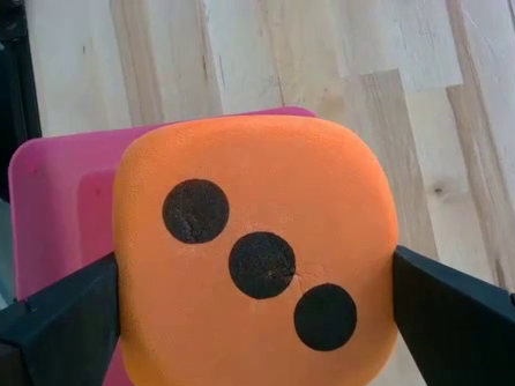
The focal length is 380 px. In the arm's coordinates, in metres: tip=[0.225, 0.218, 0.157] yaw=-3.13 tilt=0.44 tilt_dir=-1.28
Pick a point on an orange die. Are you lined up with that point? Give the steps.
Orange die: pixel (254, 289)
Going straight down, the gripper lands at: (265, 268)
Error right in the image ≈ -0.002 m
Error up in the image ≈ -0.004 m
Image right, in the arm's axes = (cos(yaw), sin(yaw)) = (cos(-3.13), sin(-3.13)) = (-1.000, -0.012)
Image up, in the arm's axes = (-sin(yaw), cos(yaw)) = (0.012, -1.000)
Move = error right × image right + error up × image up = -0.002 × (-1.000, -0.012) + (-0.004) × (0.012, -1.000) = (0.002, 0.004) m
Target = tip + move = (0.225, 0.218) + (0.002, 0.004) = (0.227, 0.222) m
Distance to move = √(0.002² + 0.004²) = 0.004 m
Lined up (within 0.02 m)? 0.004 < 0.02, so yes
